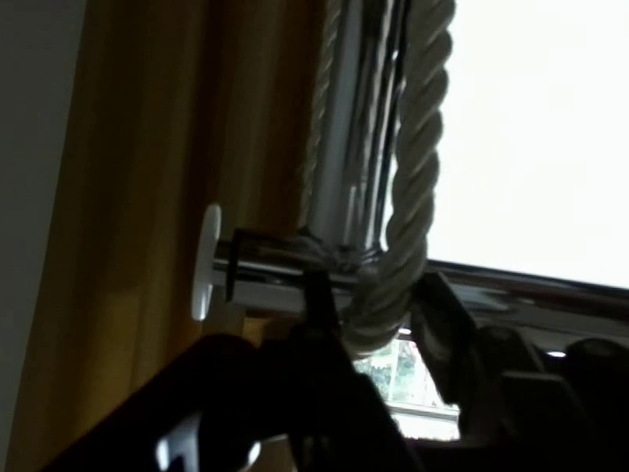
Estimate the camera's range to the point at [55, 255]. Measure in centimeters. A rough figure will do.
96 centimeters
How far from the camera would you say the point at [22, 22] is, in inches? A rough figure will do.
40 inches
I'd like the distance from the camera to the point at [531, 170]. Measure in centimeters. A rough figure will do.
116 centimeters
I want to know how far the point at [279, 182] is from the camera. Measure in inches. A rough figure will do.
38 inches
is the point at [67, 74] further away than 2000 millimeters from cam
nope
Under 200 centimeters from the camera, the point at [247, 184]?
yep
